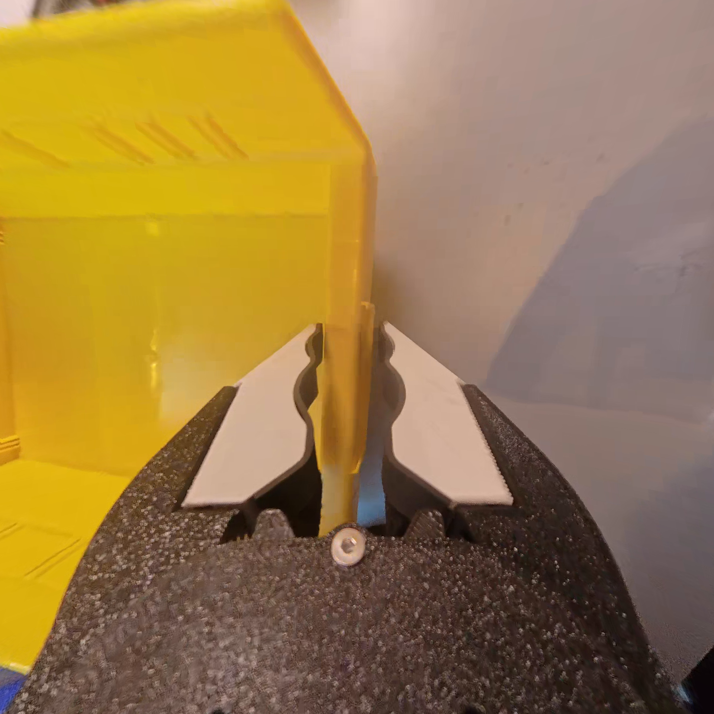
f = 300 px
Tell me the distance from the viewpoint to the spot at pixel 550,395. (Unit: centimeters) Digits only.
16.4
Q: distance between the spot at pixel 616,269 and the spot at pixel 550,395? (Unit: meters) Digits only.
0.071
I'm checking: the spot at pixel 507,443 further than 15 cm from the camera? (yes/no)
No
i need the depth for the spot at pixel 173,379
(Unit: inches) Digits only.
7.9
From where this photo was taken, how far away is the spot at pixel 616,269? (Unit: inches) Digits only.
6.0
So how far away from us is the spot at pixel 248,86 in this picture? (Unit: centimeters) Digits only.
9.2
